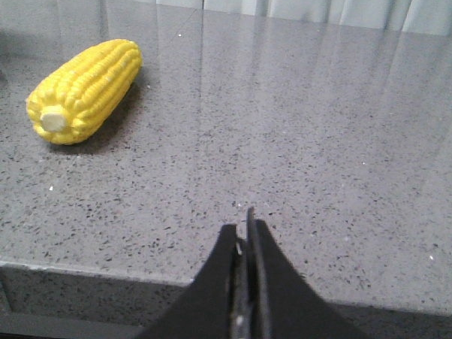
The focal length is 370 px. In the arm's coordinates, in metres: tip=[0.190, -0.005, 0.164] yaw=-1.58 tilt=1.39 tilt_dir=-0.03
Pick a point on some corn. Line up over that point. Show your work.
Corn: pixel (70, 104)
Going straight down, the gripper lands: below the picture
Error right in the picture ≈ -0.113 m
Error up in the picture ≈ 0.145 m
Picture right, in the arm's axes = (cos(yaw), sin(yaw)) = (cos(-1.58), sin(-1.58)) = (-0.009, -1.000)
Picture up, in the arm's axes = (-sin(yaw), cos(yaw)) = (1.000, -0.009)
Move = error right × picture right + error up × picture up = -0.113 × (-0.009, -1.000) + 0.145 × (1.000, -0.009) = (0.146, 0.112) m
New position = tip + move = (0.190, -0.005) + (0.146, 0.112) = (0.336, 0.107) m
Distance to move = √(0.146² + 0.112²) = 0.184 m
Lined up already (within 0.02 m)? 0.184 ≥ 0.02, so no
